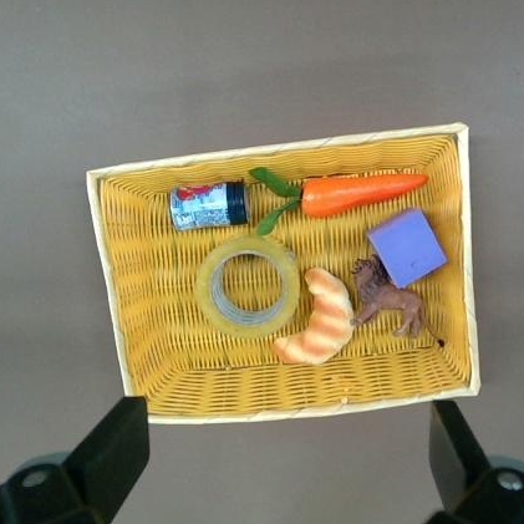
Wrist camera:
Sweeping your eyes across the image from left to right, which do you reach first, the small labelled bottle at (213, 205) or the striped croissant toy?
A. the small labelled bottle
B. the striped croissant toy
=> A. the small labelled bottle
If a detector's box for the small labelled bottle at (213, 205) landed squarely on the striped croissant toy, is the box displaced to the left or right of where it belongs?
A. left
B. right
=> B. right
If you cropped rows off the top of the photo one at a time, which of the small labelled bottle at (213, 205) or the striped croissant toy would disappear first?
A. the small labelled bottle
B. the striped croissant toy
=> A. the small labelled bottle
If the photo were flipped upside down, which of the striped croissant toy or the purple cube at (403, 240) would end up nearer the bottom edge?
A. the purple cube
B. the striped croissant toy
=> A. the purple cube
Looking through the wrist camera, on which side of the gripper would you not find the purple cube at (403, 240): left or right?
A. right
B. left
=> B. left
